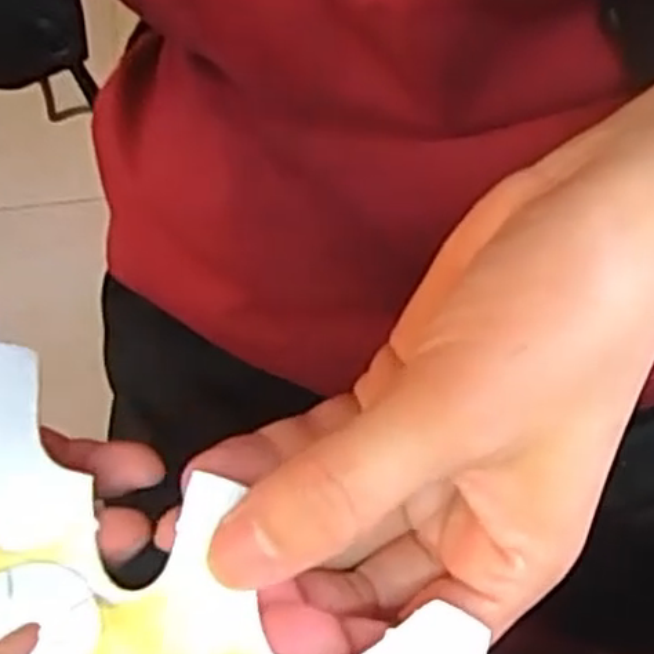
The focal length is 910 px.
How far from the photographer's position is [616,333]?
7.08 inches

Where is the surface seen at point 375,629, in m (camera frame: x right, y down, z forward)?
(0.011, 0.067, 0.193)

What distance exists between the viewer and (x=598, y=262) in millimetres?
178

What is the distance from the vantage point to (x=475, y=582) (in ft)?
0.62

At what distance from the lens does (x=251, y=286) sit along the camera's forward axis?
36.0cm

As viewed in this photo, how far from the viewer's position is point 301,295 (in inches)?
13.88

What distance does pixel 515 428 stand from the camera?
173 millimetres

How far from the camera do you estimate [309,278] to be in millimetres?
348

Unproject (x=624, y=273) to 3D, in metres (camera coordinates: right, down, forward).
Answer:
(0.060, -0.011, 0.180)

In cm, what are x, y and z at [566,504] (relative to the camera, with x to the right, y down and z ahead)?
(5.2, 3.8, 18.8)

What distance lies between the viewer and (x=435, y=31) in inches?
9.67

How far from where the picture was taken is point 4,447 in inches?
8.22
